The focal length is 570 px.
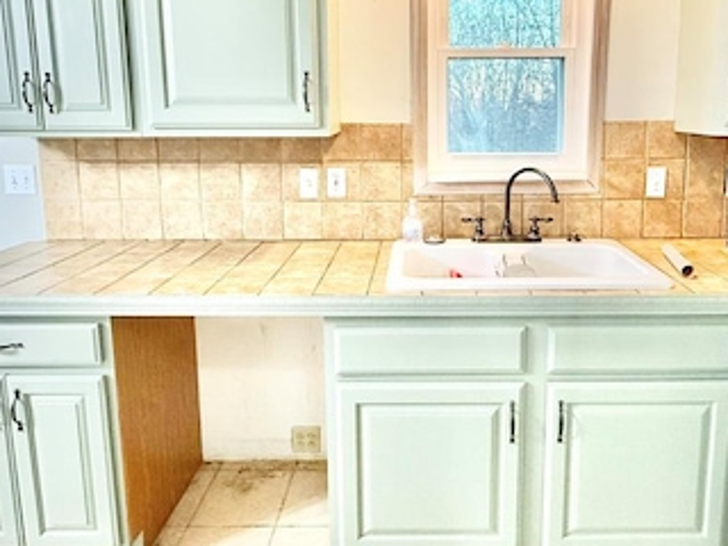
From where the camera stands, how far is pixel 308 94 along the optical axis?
1770 millimetres

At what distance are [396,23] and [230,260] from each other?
3.30ft

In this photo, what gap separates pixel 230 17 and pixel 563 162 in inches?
49.7

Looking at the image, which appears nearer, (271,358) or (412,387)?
(412,387)

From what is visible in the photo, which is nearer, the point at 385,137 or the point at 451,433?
the point at 451,433

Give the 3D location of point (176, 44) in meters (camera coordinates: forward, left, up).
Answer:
(1.78, 0.58, 0.73)

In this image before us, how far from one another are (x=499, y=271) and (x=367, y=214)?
0.53m

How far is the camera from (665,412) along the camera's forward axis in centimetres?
158

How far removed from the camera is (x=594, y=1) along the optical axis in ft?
5.99

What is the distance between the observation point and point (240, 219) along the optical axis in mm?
2183

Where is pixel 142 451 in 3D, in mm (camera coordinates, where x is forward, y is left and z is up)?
(1972, 670, -532)

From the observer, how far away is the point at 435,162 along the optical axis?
2067mm

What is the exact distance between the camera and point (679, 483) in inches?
64.7

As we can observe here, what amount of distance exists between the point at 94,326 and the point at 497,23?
162 centimetres

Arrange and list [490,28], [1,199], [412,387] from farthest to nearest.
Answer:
[1,199] → [490,28] → [412,387]

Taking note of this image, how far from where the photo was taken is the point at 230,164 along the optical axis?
214cm

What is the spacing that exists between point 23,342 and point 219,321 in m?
0.70

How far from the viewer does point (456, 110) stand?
6.67 feet

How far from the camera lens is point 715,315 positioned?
4.85 feet

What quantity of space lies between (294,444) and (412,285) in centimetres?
112

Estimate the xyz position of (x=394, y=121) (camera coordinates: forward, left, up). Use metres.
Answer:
(2.04, -0.12, 0.57)

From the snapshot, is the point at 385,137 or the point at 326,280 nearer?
the point at 326,280

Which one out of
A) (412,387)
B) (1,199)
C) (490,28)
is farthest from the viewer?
(1,199)
